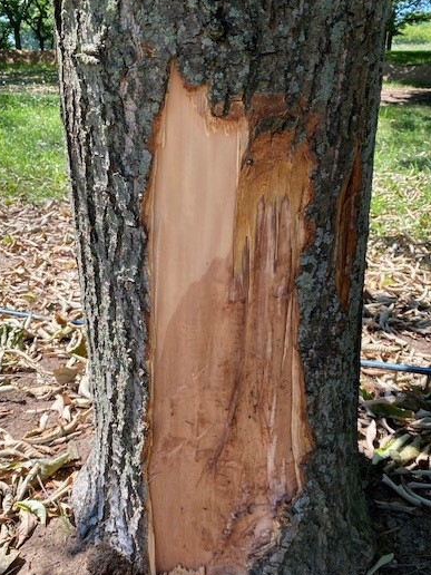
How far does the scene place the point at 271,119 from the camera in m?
1.08

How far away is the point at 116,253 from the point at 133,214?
0.10 m

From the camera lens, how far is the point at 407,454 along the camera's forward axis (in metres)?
1.90

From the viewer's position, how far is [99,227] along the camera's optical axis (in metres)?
1.24

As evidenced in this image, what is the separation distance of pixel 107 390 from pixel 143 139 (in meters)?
0.58

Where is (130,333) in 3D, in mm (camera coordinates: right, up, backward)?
(-175, -96, -1280)

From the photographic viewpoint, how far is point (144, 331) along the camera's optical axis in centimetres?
126

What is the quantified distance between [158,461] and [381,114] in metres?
8.43

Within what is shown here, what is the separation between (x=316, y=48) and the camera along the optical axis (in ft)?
3.48

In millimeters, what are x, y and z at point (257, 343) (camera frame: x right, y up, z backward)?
(85, -113, -1241)

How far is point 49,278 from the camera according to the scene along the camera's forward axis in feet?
10.8

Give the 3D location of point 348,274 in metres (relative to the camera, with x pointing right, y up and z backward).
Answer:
(0.28, 0.03, -1.28)

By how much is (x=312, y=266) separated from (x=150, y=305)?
1.08 feet

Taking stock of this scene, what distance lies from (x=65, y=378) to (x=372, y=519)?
48.1 inches

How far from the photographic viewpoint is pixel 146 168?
1133mm

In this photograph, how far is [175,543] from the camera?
1434mm

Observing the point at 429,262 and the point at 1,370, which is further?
the point at 429,262

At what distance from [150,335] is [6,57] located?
22.5m

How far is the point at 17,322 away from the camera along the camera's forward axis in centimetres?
274

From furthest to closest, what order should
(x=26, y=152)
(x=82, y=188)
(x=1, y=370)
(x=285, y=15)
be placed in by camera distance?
(x=26, y=152), (x=1, y=370), (x=82, y=188), (x=285, y=15)

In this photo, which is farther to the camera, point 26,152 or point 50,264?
point 26,152

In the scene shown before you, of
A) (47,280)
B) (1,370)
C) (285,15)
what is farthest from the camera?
(47,280)

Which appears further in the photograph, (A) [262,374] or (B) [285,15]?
(A) [262,374]
